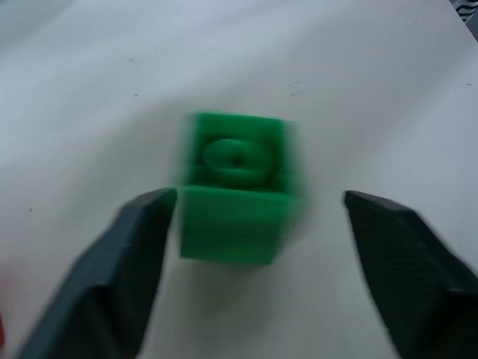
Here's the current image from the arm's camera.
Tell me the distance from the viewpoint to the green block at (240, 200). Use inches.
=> It's 3.5 in away.
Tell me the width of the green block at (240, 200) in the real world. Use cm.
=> roughly 3.3 cm
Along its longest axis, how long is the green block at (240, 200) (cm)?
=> Best guess, 5.2 cm.
